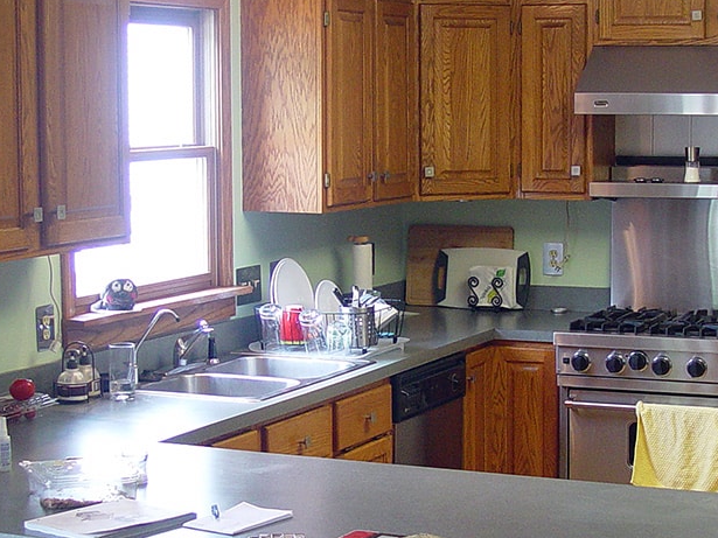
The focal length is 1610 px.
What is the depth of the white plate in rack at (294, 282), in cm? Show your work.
Edges: (288, 257), (288, 305)
Physical size ~ 17.6 cm
Size in pixels = 305 - 257 = 48 px
Distance from the camera = focal length * physical size / size in pixels = 1610 * 17.6 / 48 = 590.3 cm
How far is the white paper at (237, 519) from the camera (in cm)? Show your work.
Edges: (183, 525), (291, 512)
Physical size ~ 22.5 cm
Size in pixels = sqrt((291 - 183)**2 + (525 - 512)**2) = 109 px
Distance from the camera = focal length * physical size / size in pixels = 1610 * 22.5 / 109 = 332.3 cm
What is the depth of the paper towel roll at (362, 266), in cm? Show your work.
Edges: (362, 235), (360, 289)
Physical size ~ 21.2 cm
Size in pixels = sqrt((362 - 360)**2 + (289 - 235)**2) = 54 px
Distance from the camera = focal length * physical size / size in pixels = 1610 * 21.2 / 54 = 632.1 cm
